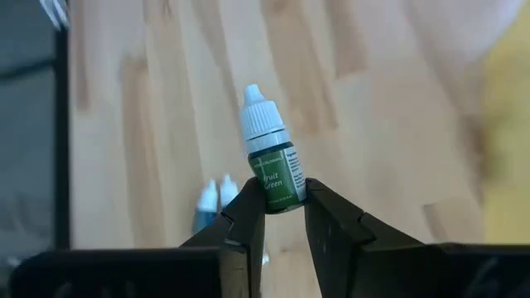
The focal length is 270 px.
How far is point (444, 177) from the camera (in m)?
0.220
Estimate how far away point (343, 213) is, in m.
0.077
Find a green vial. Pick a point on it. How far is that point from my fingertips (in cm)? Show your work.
Where the fingertips would meet: pixel (289, 192), depth ≈ 10.9 cm
Green vial: pixel (271, 150), depth ≈ 9.3 cm
Ahead = object depth − fingertip depth = 9.3 − 10.9 = -1.6 cm
Right of the fingertips ≈ -0.8 cm
Down from the fingertips ≈ -1.7 cm
Straight-line distance = √(ahead² + right² + down²) = √((-1.6)² + (-0.8)² + (-1.7)²) = 2.5 cm
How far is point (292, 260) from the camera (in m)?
0.223
